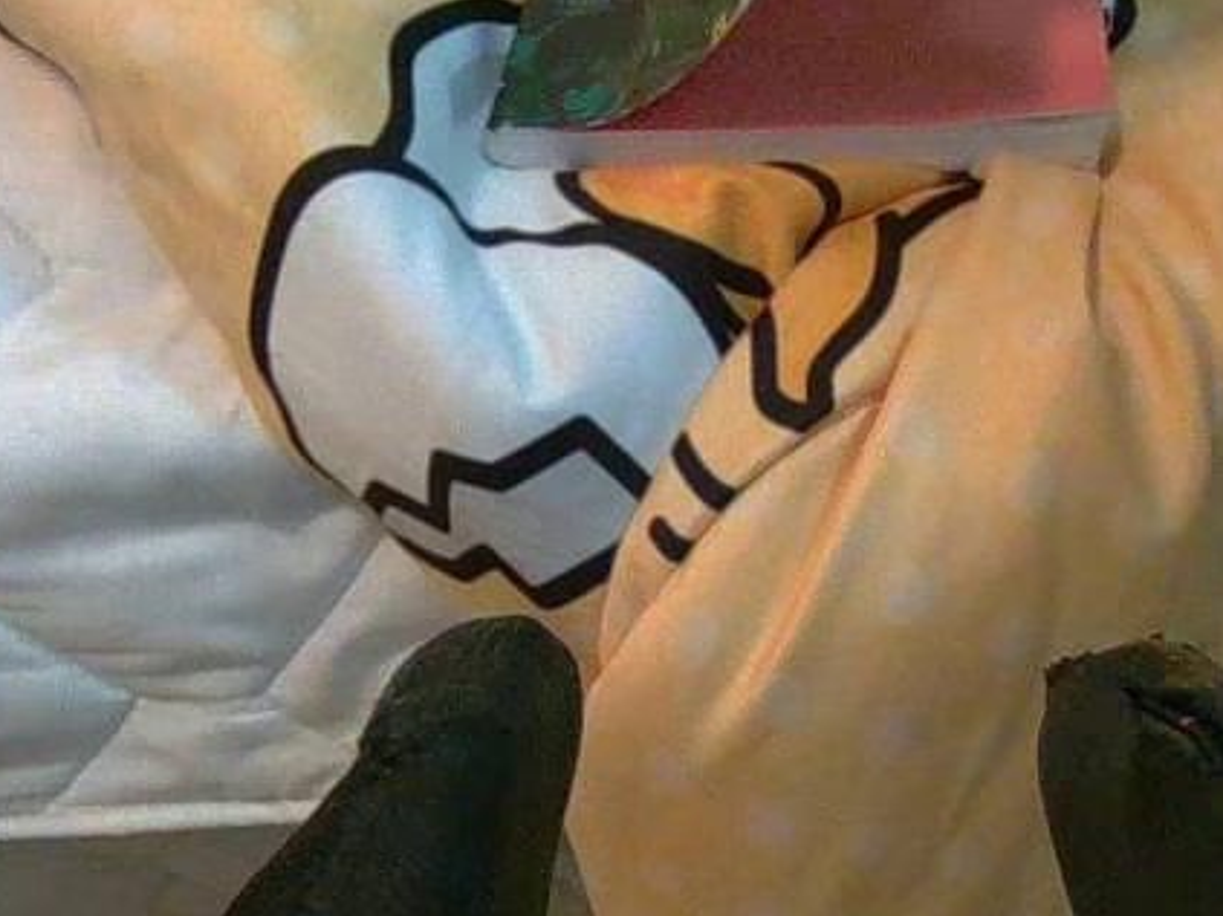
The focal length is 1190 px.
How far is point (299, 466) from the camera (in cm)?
27.4
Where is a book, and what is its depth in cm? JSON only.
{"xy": [880, 30], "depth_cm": 26.5}
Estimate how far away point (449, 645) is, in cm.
9.5
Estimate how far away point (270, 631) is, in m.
0.300
